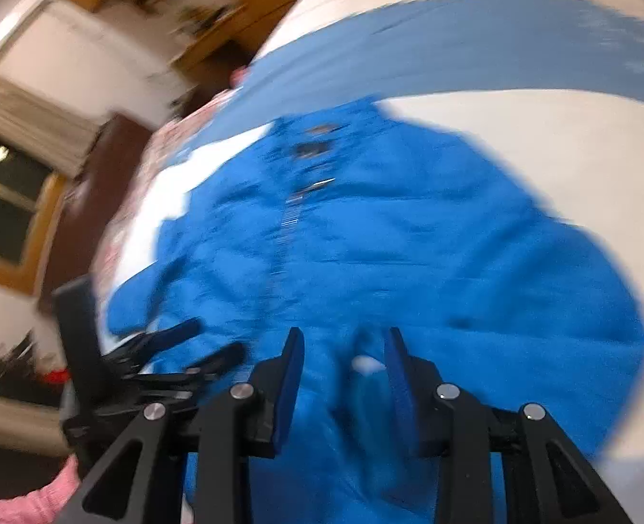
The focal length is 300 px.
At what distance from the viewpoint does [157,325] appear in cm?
41.6

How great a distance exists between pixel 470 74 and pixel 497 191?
0.178 meters

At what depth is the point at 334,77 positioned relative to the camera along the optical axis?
393 mm

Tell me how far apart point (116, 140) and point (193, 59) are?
1.096m

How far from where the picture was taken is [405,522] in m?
0.153

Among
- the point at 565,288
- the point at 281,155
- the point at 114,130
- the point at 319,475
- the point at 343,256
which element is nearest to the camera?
the point at 565,288

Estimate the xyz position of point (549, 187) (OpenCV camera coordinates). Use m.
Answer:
(0.186, -0.063, 0.187)

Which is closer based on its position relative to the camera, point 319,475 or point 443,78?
point 319,475

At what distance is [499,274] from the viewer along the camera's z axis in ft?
0.591

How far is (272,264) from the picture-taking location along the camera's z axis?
32.2 centimetres

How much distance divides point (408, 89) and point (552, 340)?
30.9 centimetres

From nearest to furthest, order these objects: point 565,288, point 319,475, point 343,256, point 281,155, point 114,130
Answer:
point 565,288
point 319,475
point 343,256
point 281,155
point 114,130

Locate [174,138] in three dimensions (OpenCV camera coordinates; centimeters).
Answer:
(-108.4, -90.0, 183.8)

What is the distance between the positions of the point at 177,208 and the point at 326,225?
39.7 centimetres

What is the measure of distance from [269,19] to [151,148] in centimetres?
146.6

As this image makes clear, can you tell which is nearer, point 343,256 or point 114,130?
point 343,256

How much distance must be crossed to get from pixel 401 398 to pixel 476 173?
203 mm

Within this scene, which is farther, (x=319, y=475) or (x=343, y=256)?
(x=343, y=256)

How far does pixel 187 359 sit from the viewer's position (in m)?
0.347

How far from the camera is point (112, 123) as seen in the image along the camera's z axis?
2210 millimetres

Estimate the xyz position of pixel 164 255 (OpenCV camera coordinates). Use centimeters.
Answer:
(-26.2, -1.2, 44.4)

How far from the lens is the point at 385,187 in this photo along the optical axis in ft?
0.869

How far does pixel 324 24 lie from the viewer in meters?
0.494
